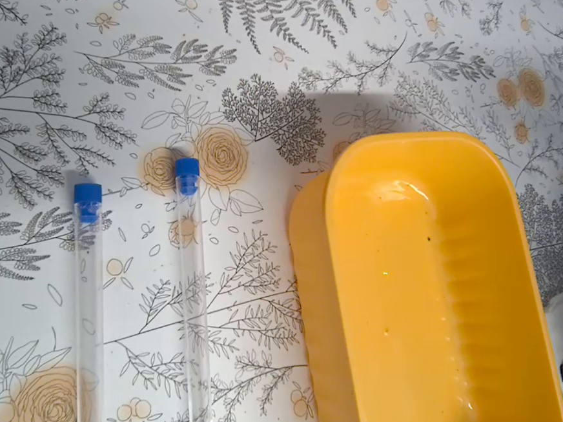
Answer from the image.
- How much distance separates the camera from the point at x=102, y=109? [millimeters] Leave out the unit.
= 256
- What's the camera depth reading for the point at x=501, y=109? [millimeters] Leave out the unit.
= 452
- Looking at this photo, what's the depth of the point at x=296, y=271? [millimeters] Leave out the unit.
= 299
- Which has the lower depth value, the point at x=332, y=93 or the point at x=195, y=418?
= point at x=195, y=418
- How much is the distance from the point at x=129, y=224 to the point at x=296, y=271? [millimeters] Leave out the unit.
= 115
